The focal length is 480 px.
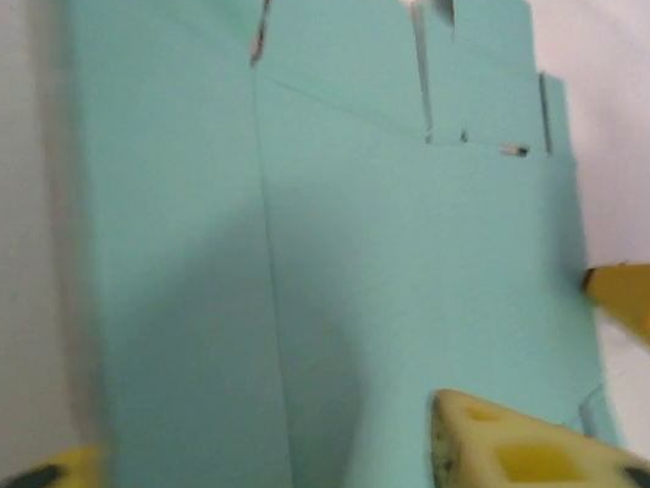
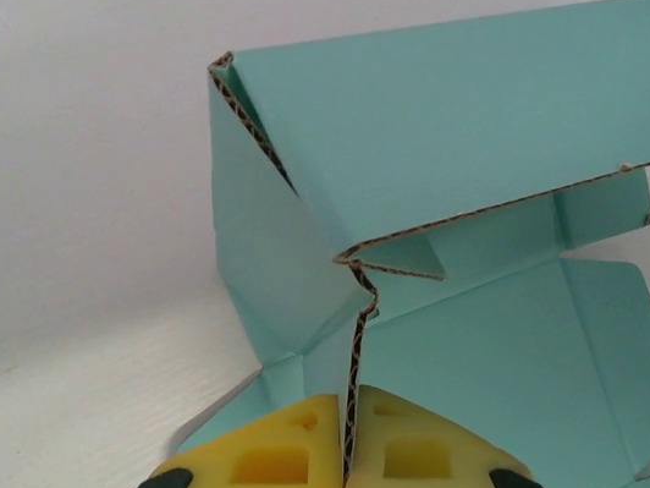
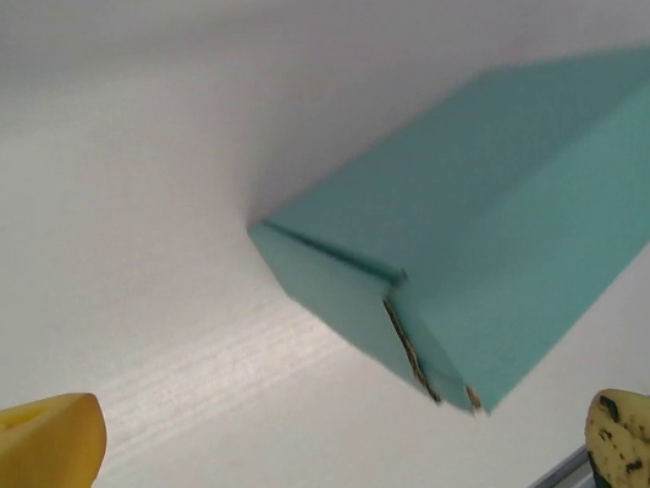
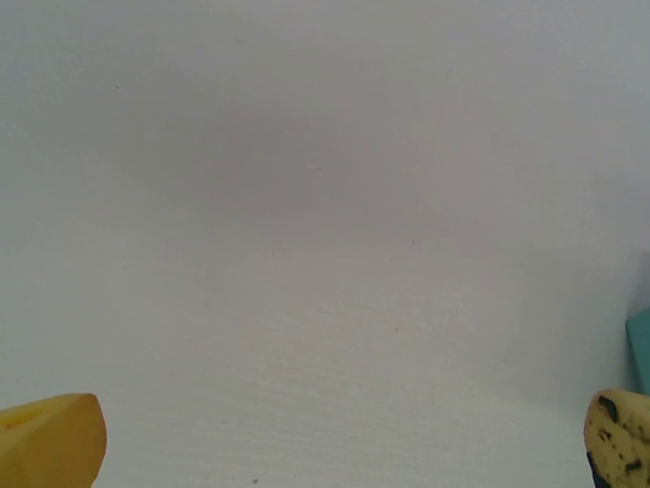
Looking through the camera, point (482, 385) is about 9 inches away.
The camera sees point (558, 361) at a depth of 10 inches.
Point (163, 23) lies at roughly 9 inches from the camera.
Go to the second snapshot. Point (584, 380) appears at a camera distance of 8 inches.
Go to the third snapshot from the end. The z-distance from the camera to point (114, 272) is 6 inches.
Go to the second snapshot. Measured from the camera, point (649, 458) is 9 inches away.
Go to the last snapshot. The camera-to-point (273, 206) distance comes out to 9 inches.
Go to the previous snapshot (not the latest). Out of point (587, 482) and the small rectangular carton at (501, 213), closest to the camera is the small rectangular carton at (501, 213).
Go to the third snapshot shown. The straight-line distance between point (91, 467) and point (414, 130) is 7 inches.
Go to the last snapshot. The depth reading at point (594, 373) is 10 inches.
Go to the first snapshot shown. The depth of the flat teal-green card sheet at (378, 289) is 6 inches.
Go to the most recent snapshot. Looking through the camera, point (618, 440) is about 3 inches away.
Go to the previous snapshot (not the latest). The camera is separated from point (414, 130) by 8 inches.
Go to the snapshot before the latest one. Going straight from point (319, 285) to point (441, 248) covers 2 inches.
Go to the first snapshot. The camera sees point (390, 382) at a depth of 6 inches.
